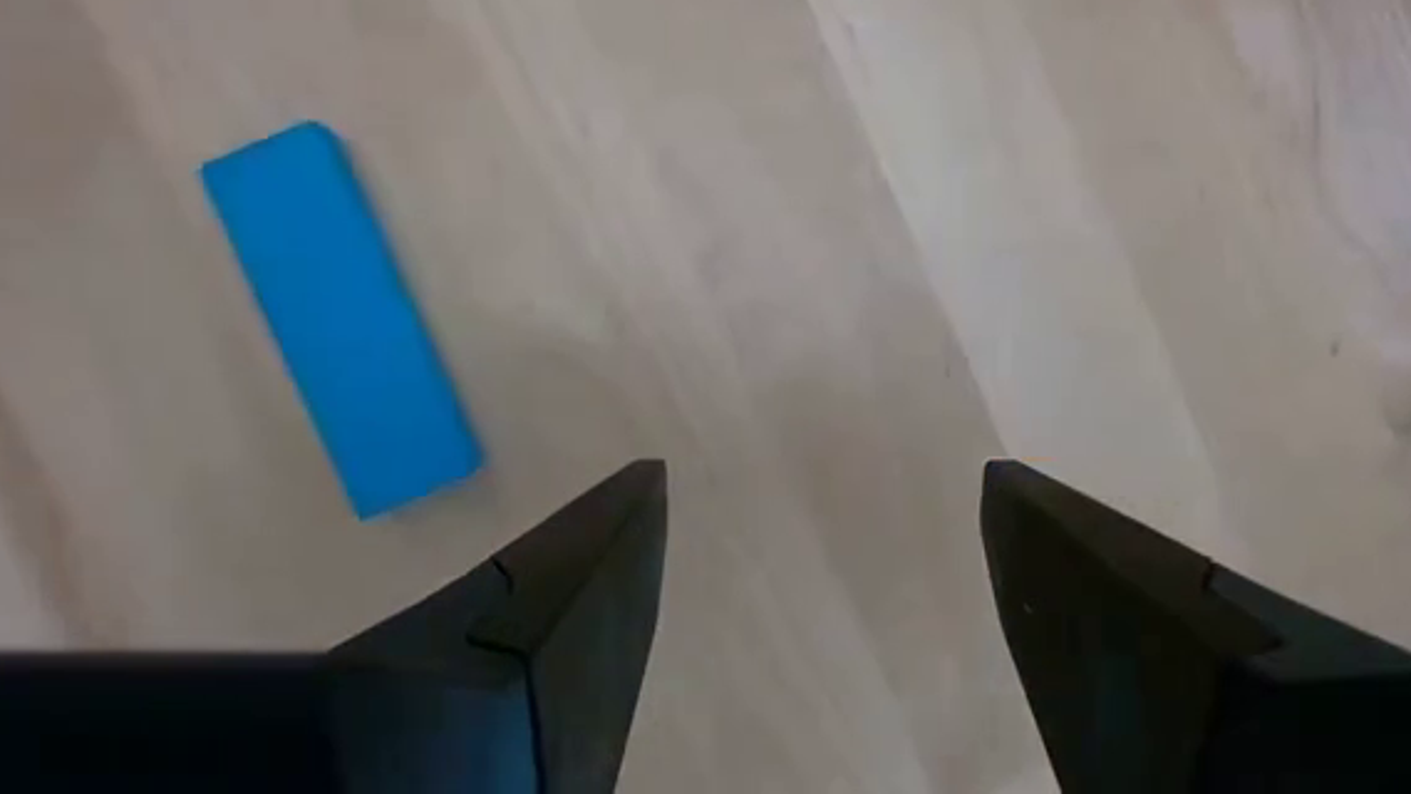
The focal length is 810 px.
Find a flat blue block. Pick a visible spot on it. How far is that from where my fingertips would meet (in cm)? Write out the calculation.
Where the fingertips would meet: pixel (830, 489), depth ≈ 10.9 cm
Flat blue block: pixel (338, 353), depth ≈ 15.8 cm
Ahead = object depth - fingertip depth = 15.8 - 10.9 = 4.9 cm
Right of the fingertips ≈ -9.2 cm
Down from the fingertips ≈ -1.8 cm
Straight-line distance = √(ahead² + right² + down²) = √(4.9² + (-9.2)² + (-1.8)²) = 10.6 cm
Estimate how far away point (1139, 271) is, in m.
0.19
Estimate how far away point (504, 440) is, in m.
0.17
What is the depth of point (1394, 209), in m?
0.20
